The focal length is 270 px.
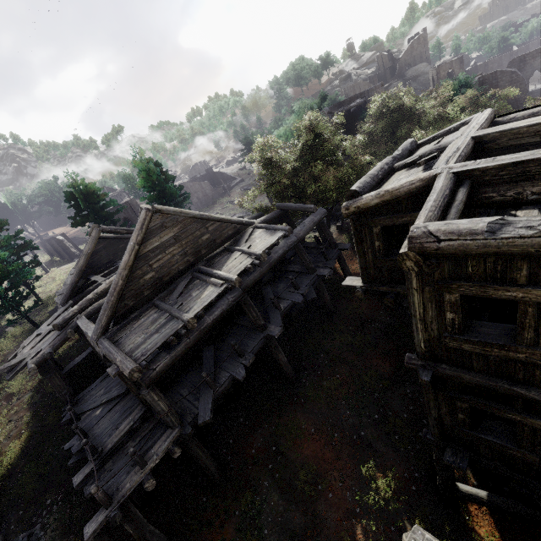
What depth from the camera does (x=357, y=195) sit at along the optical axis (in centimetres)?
729

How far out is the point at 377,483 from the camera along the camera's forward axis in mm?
8531

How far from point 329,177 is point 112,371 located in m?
13.7

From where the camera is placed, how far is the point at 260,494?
31.2 ft

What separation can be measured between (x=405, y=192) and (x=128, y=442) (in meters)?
11.7

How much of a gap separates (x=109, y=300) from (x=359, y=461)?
34.6 ft

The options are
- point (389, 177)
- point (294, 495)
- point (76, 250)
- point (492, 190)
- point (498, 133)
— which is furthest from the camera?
point (76, 250)

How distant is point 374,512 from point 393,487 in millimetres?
952

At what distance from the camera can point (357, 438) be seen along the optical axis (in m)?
10.0

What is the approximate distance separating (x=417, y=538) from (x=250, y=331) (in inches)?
313

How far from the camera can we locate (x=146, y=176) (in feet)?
87.5

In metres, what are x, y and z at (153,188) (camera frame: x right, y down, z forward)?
(-11.74, -8.18, 27.12)

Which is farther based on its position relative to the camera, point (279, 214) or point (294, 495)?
point (279, 214)

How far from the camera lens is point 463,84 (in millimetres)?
26141

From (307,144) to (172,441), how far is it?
16.8 meters

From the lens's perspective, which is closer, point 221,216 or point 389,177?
point 389,177

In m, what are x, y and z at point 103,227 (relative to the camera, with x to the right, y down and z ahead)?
(-10.81, -2.76, 17.52)

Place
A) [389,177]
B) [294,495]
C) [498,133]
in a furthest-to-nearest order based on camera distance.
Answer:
[294,495], [389,177], [498,133]

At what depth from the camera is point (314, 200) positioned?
1778 cm

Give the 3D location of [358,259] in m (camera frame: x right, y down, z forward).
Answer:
(2.68, -0.32, 8.22)

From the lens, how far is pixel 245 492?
966 cm

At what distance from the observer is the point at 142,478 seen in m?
7.87

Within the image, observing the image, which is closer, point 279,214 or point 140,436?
point 140,436
